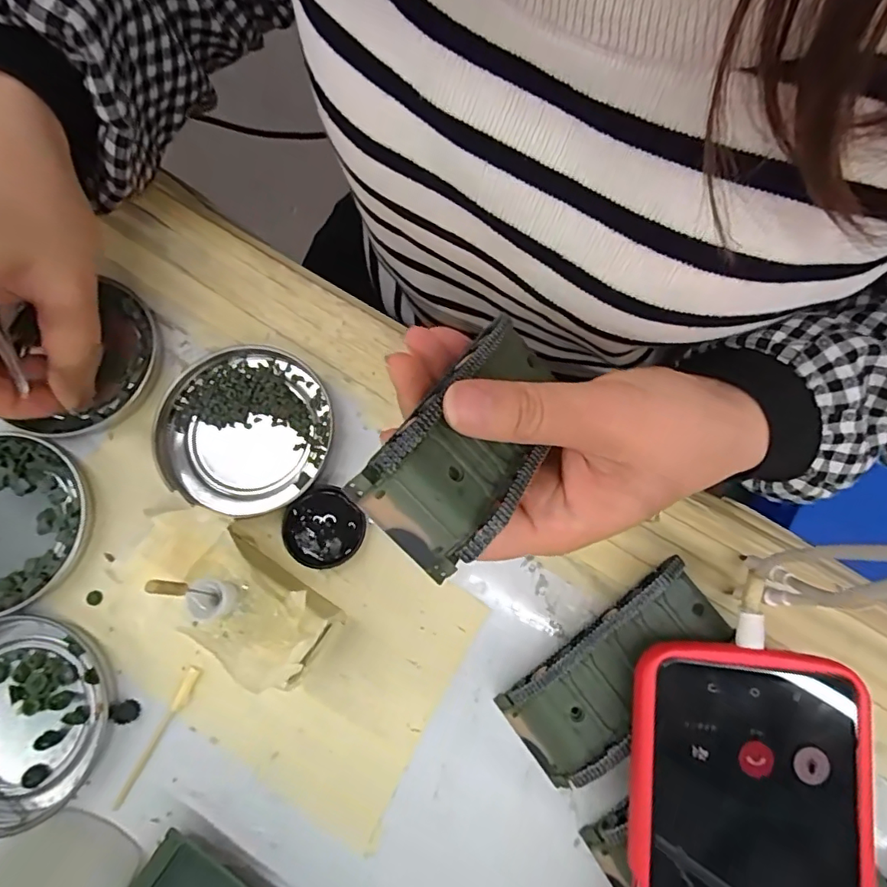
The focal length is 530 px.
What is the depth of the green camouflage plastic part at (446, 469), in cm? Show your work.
Endpoints: (546, 368), (394, 542)
Real span ≈ 7.9 cm
Apparent span = √((546 - 394)² + (542 - 368)²) = 231 px
Depth = focal length · real span / apparent span = 530 · 7.9 / 231 = 18.1 cm
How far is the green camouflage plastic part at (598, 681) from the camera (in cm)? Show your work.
Endpoints: (531, 751), (712, 605)
Real span ≈ 9.7 cm
Apparent span = √((712 - 531)² + (751 - 605)²) = 233 px
Depth = focal length · real span / apparent span = 530 · 9.7 / 233 = 22.1 cm
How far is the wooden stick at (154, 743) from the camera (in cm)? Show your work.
Endpoints: (197, 666), (118, 810)
Real span ≈ 6.7 cm
Apparent span = √((197 - 118)² + (810 - 666)²) = 164 px
Depth = focal length · real span / apparent span = 530 · 6.7 / 164 = 21.7 cm
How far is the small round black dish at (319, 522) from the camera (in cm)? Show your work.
Endpoints: (281, 527), (366, 527)
Real span ≈ 3.8 cm
Apparent span = 366 - 281 = 85 px
Depth = focal length · real span / apparent span = 530 · 3.8 / 85 = 23.7 cm
